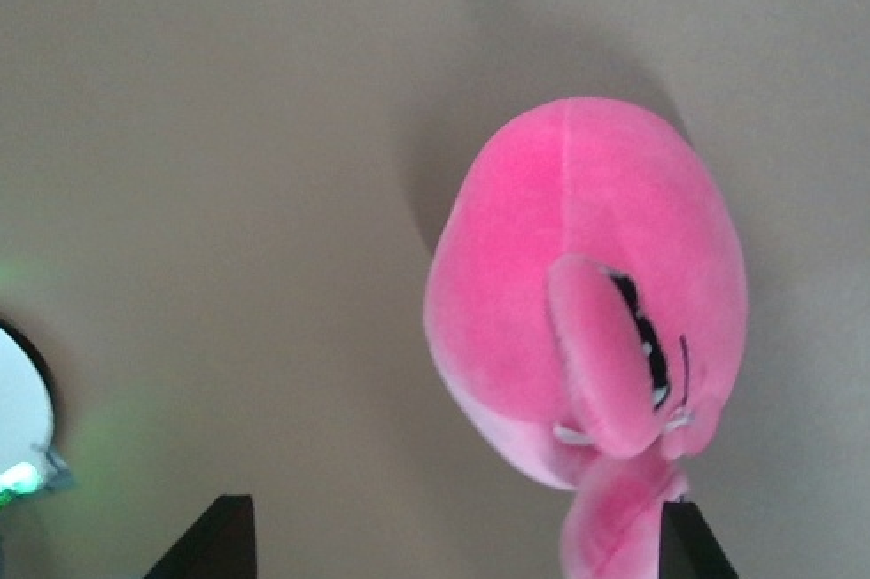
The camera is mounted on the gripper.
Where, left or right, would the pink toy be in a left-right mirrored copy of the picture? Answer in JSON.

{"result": "left"}

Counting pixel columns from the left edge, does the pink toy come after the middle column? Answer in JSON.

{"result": "yes"}

